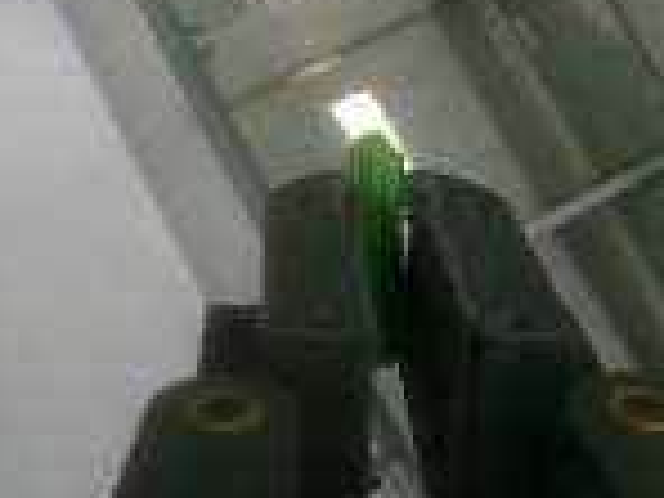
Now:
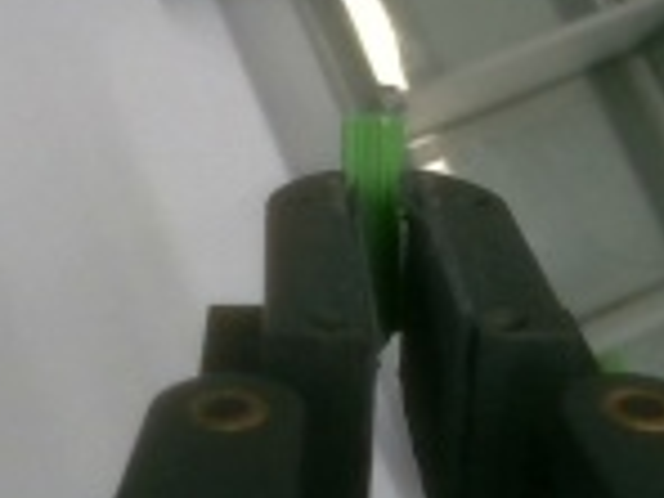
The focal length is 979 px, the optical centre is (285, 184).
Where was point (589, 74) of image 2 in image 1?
[434, 12]
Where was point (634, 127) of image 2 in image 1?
[486, 64]
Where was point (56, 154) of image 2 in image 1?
out of view
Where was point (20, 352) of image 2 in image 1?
out of view
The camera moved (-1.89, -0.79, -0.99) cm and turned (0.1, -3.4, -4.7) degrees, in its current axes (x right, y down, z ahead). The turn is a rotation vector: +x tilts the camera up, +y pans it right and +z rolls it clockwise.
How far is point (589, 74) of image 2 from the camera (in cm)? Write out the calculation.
Same point in image 1: (434, 12)
Lens distortion: small
Corrected for the turn = (434, 12) rotated by (-0.1, 3.4, 4.7) degrees = (508, 27)
Shift in x = 508 - 589 = -81 px
Pixels from centre = 508 - 285 = 223 px
Depth = (focal length × move right - pixels from centre × move ahead) / shift = (979 × (-1.89) - 223 × (-0.99)) / (-81) = (-1850.31 - (-220.77)) / (-81) = -1629.54 / (-81) = 20.1 cm
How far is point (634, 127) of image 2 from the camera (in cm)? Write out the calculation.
Same point in image 1: (486, 64)
Lens distortion: small
Corrected for the turn = (486, 64) rotated by (-0.1, 3.4, 4.7) degrees = (557, 84)
Shift in x = 557 - 634 = -77 px
Pixels from centre = 557 - 285 = 272 px
Depth = (focal length × move right - pixels from centre × move ahead) / shift = (979 × (-1.89) - 272 × (-0.99)) / (-77) = (-1850.31 - (-269.28)) / (-77) = -1581.03 / (-77) = 20.5 cm
